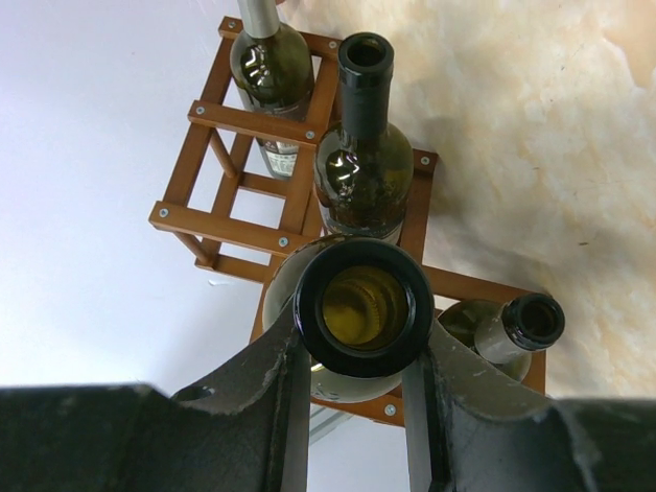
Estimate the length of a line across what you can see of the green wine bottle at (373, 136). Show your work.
Actual size ~ 5.6 cm
Edges: (329, 129), (409, 142)
Size in pixels = sqrt((409 - 329)**2 + (142 - 129)**2) = 81 px
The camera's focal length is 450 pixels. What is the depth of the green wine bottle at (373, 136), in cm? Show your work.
Depth = focal length * actual size / size in pixels = 450 * 5.6 / 81 = 31.1 cm
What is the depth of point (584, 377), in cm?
37.7
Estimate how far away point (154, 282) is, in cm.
57.0
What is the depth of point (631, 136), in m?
0.21
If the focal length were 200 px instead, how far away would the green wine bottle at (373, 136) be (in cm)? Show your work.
Depth = focal length * actual size / size in pixels = 200 * 5.6 / 81 = 13.8 cm
